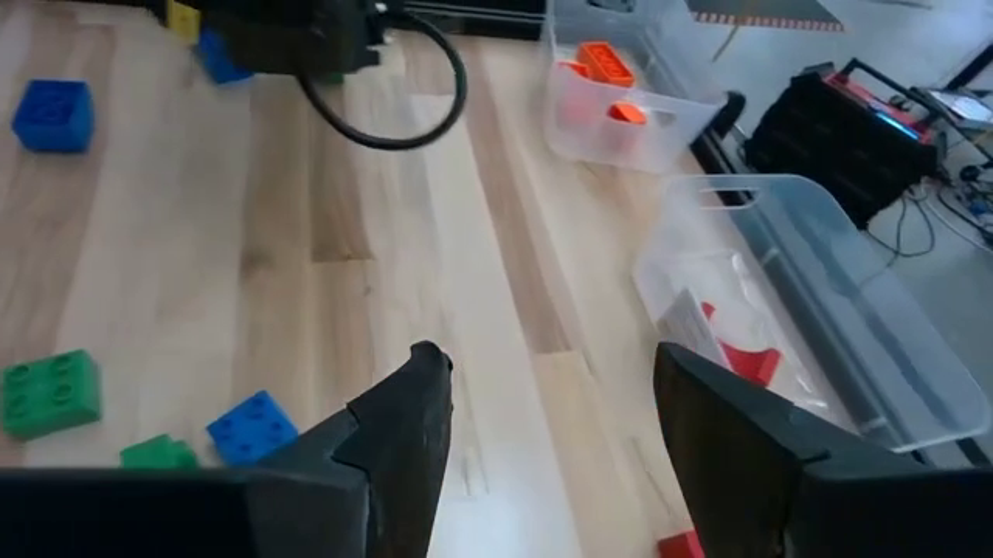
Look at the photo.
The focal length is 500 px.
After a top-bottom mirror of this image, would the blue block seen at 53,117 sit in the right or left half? left
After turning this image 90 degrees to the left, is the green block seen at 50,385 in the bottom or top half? bottom
